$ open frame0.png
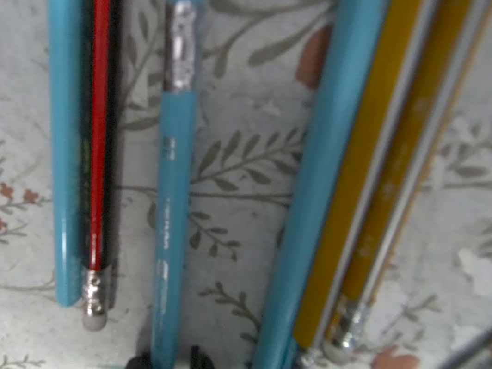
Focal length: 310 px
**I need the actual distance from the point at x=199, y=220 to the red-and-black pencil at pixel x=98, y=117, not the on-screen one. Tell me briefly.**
Close to 3.3 centimeters.

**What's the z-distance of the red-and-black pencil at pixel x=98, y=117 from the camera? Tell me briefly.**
Estimated at 5.9 centimeters.

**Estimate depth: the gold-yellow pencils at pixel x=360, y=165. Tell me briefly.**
6.9 centimeters from the camera.

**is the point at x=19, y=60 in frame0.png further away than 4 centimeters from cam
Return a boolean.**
True

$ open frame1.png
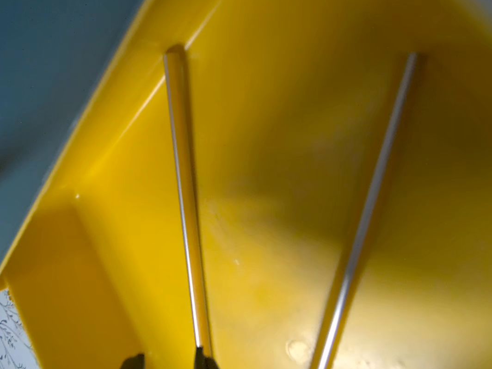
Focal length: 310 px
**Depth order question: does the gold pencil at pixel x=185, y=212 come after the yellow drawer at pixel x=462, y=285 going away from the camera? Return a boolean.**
True

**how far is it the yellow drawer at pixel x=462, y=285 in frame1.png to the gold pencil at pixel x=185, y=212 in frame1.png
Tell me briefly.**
That's roughly 10.0 centimeters.

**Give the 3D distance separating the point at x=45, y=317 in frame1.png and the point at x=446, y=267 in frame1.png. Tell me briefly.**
The distance is about 16.6 centimeters.

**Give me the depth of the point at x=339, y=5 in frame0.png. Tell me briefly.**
Estimated at 6.2 centimeters.

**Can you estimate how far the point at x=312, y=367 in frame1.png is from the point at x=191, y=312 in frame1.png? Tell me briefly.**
About 5.7 centimeters, straight-line.

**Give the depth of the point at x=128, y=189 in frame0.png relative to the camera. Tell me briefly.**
The point at x=128, y=189 in frame0.png sits about 7.1 centimeters away.

